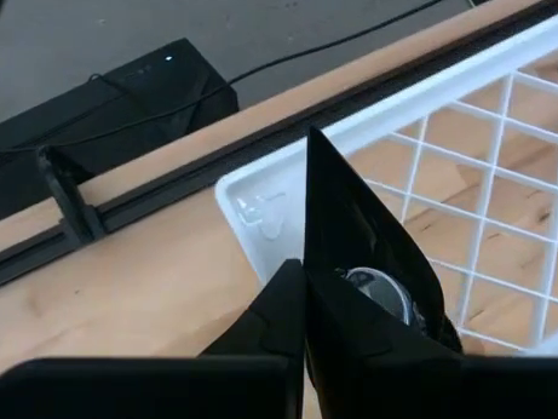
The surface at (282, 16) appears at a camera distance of 123.3 cm.
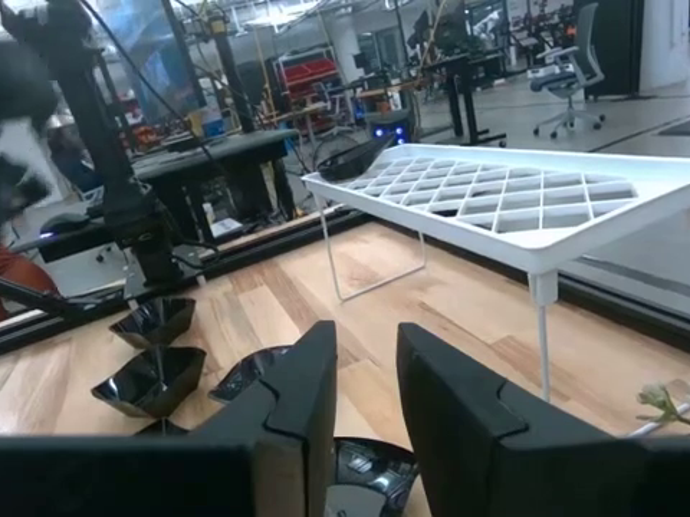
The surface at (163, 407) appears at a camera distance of 40.7 cm.
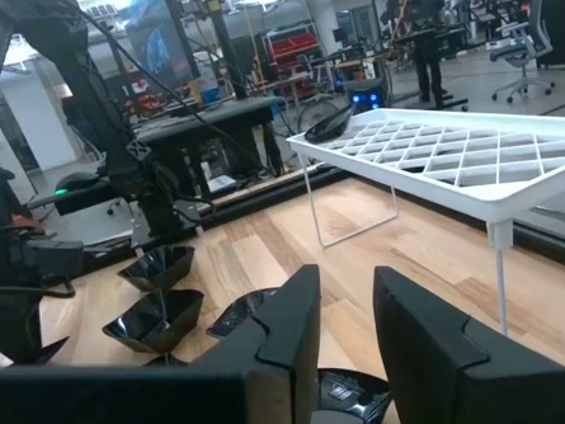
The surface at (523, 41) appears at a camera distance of 413.5 cm.
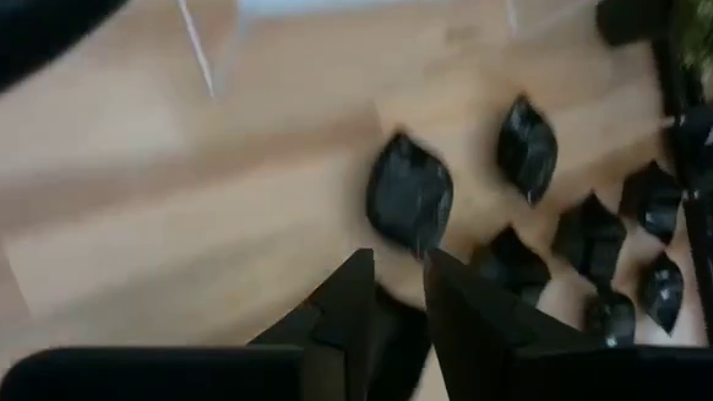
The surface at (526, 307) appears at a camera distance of 7.1 cm.
